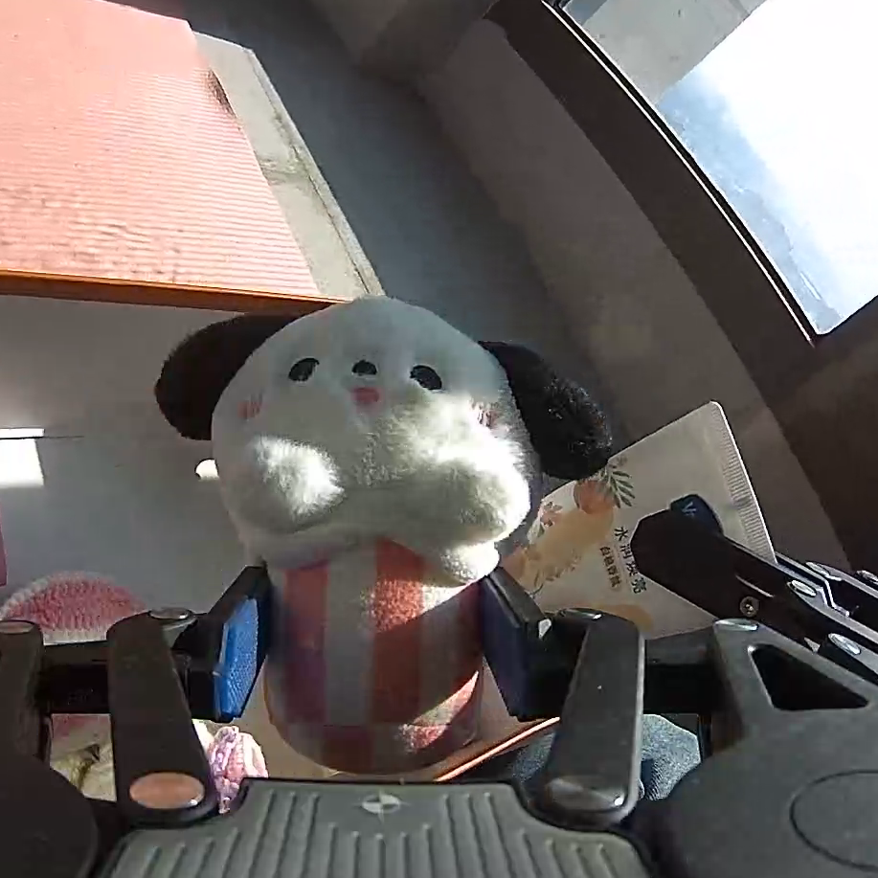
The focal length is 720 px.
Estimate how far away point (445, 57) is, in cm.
86.9
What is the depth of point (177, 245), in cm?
45.8
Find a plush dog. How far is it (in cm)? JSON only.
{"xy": [383, 450], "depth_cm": 11.8}
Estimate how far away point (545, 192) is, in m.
0.785
